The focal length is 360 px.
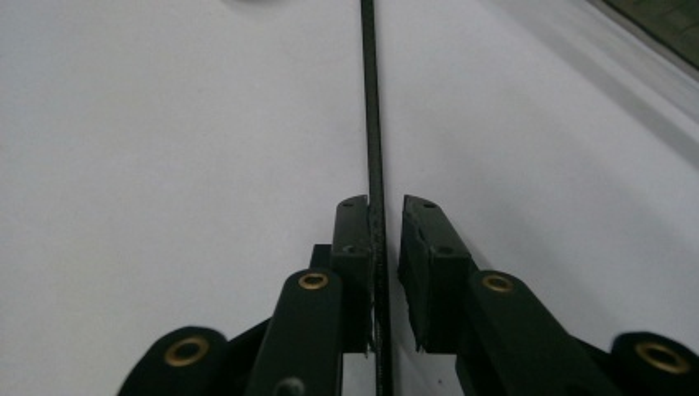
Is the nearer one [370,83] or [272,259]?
[272,259]

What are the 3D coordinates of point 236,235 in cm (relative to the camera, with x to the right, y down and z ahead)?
(-4.0, 1.3, 12.8)

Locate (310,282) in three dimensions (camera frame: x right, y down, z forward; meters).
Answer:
(-0.007, 0.016, 0.066)

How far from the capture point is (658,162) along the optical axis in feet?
0.401

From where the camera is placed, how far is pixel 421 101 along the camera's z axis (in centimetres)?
14.2

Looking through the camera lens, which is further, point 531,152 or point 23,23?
point 23,23

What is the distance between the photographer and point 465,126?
0.446 feet

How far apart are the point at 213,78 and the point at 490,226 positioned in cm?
13.0

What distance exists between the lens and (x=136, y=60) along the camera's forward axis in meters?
0.168

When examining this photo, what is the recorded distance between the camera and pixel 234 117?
0.486 ft

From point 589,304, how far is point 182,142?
15.6 cm

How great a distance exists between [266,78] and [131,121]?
6.1 centimetres

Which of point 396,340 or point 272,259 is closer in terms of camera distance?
point 396,340

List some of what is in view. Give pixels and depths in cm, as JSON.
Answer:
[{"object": "thin black chopstick", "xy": [370, 99], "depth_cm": 14.4}]

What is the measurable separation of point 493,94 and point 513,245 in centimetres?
6.1

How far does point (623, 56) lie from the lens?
0.462ft

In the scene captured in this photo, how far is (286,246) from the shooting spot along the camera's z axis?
12.4cm

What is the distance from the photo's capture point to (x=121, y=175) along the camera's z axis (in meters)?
0.143
